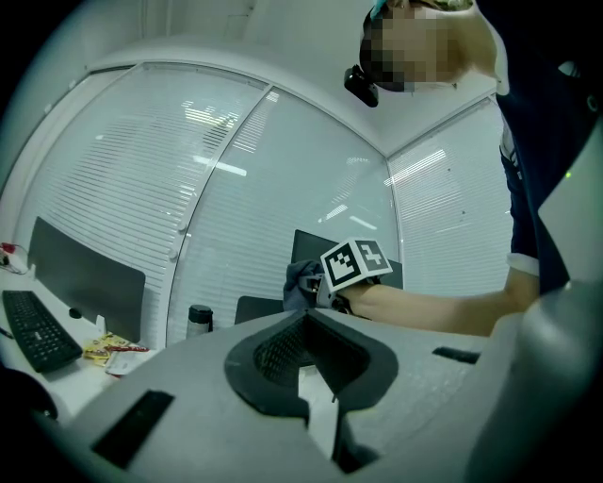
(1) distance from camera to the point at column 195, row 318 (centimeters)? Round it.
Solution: Around 31cm.
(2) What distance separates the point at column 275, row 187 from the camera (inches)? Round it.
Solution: Roughly 24in from the viewpoint.
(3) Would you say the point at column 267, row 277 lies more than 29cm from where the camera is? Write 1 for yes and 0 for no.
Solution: 1
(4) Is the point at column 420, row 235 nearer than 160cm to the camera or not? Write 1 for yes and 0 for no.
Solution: 1
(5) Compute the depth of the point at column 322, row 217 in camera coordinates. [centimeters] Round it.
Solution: Approximately 70cm.
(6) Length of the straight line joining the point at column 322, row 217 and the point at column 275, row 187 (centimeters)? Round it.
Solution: Around 27cm.
